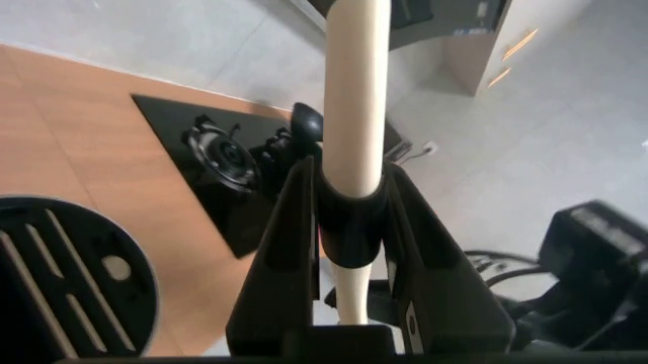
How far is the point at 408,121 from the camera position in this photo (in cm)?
177.9

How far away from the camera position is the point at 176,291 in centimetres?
49.8

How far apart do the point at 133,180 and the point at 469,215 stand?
5.313 ft

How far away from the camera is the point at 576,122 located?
155.2 cm

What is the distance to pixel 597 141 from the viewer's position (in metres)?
1.52

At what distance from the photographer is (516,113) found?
1.66 m

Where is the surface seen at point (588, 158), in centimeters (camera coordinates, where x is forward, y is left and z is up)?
(154.4, -127.6, 13.7)

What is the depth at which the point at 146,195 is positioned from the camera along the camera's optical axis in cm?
56.6

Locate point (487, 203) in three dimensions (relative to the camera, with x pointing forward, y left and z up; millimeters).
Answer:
(1720, -872, -90)

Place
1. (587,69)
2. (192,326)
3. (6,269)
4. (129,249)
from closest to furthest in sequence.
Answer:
(6,269), (129,249), (192,326), (587,69)

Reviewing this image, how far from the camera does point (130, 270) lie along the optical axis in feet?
0.79

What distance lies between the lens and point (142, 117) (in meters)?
0.66

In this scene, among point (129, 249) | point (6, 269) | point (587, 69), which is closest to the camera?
point (6, 269)

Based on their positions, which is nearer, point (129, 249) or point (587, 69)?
point (129, 249)

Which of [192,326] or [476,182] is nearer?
[192,326]

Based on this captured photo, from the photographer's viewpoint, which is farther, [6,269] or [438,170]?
[438,170]

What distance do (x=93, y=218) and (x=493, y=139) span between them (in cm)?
183.7

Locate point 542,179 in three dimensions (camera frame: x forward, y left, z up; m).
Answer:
(1.636, -1.110, 0.037)

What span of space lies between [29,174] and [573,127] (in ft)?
6.50

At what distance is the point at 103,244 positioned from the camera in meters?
0.24

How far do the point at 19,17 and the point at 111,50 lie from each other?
0.15 metres

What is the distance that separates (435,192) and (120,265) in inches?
68.16

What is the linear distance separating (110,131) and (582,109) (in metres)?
1.90
